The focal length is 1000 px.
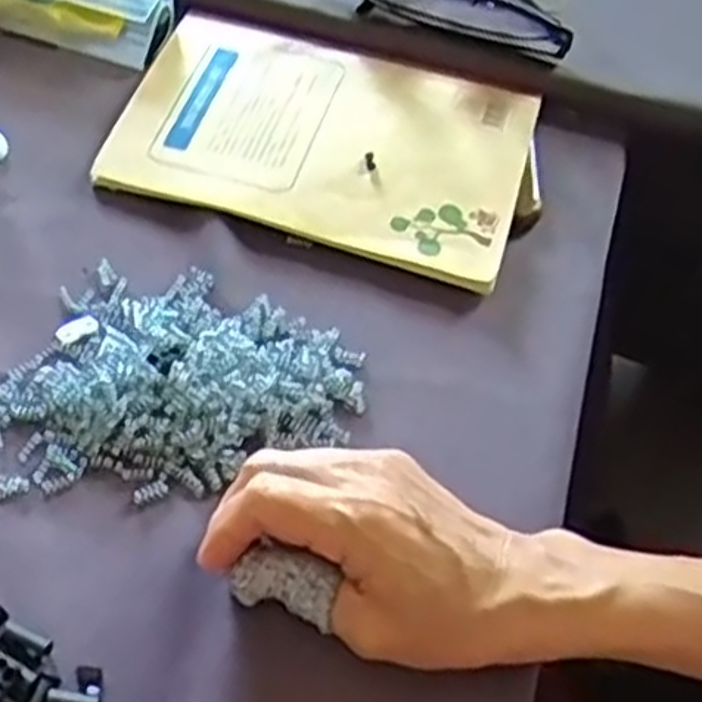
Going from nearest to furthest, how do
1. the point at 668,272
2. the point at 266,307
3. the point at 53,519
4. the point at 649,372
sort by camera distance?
the point at 53,519
the point at 266,307
the point at 668,272
the point at 649,372

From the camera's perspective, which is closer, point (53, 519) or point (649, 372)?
point (53, 519)

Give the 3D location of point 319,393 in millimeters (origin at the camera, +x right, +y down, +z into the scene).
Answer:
(-14, 18, 439)

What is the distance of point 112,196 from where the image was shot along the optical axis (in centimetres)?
49.9

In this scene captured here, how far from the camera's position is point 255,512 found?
1.158ft

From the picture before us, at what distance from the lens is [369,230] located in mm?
494

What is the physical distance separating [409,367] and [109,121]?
0.692 ft

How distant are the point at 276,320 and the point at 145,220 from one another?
90mm

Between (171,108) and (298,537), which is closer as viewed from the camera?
(298,537)

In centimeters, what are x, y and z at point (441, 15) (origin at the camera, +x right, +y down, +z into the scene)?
(5.2, -19.2, 56.5)

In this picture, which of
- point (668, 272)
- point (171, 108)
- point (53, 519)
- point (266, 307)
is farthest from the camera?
point (668, 272)

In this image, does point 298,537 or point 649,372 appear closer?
point 298,537

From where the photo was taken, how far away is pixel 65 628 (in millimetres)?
375

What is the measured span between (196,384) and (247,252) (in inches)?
3.39

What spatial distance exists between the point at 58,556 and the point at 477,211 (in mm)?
256

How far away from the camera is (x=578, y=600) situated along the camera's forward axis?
36.0cm

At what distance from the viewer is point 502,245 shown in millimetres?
492

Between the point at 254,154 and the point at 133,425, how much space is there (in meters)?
0.17

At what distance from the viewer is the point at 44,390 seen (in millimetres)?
423

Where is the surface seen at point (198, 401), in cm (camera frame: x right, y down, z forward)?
(-6.4, 2.1, 42.0)

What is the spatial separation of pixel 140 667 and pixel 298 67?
12.81 inches

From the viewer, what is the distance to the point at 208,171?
0.50 meters

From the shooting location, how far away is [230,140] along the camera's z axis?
0.51 meters
